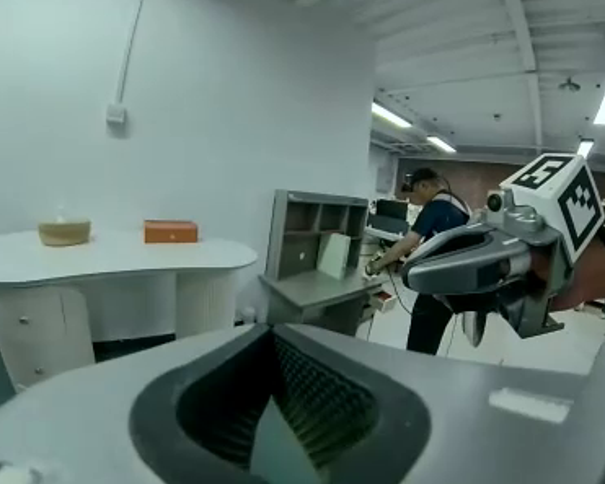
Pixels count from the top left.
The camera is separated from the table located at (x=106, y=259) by 0.72 meters.
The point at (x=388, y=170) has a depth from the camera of 5.77 meters.
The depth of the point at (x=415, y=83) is 2.76 meters.
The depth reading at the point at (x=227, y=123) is 1.28 meters.
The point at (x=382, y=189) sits 5.82 meters from the camera.
